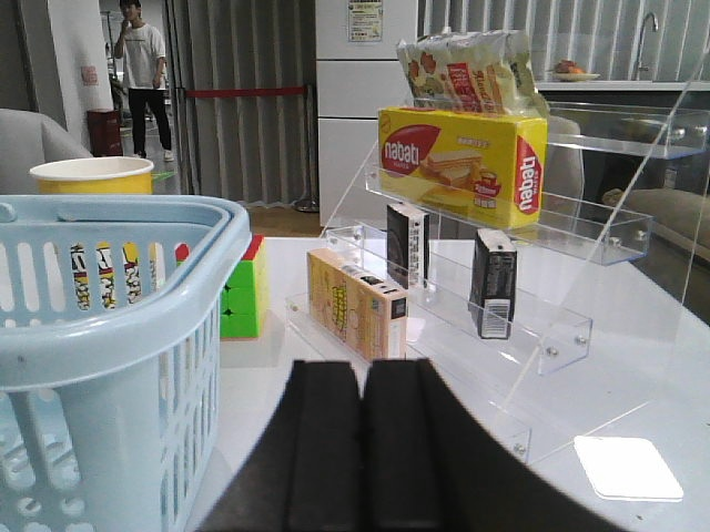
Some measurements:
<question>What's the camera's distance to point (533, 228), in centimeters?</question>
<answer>approximately 47.2 centimeters</answer>
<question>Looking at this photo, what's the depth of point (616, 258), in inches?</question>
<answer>approximately 15.4 inches</answer>
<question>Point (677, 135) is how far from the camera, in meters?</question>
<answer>approximately 0.385 meters</answer>
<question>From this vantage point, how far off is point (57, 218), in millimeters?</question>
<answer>approximately 404 millimeters</answer>
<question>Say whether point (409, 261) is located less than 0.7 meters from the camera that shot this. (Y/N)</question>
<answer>Y</answer>
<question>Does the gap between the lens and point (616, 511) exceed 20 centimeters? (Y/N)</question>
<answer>Y</answer>
